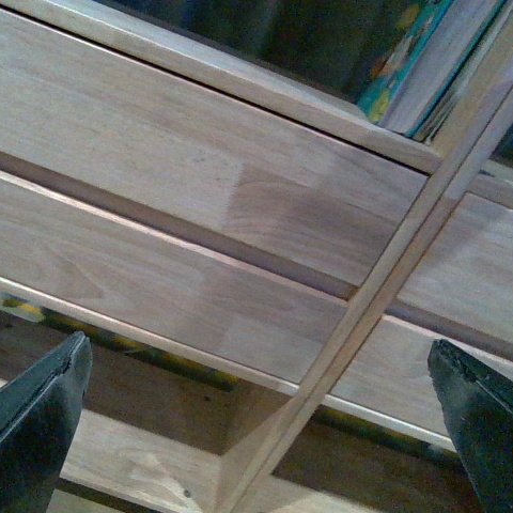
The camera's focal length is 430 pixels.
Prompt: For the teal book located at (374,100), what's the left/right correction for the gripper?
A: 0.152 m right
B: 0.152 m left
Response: A

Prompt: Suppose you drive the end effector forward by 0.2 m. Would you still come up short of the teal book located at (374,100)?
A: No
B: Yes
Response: B

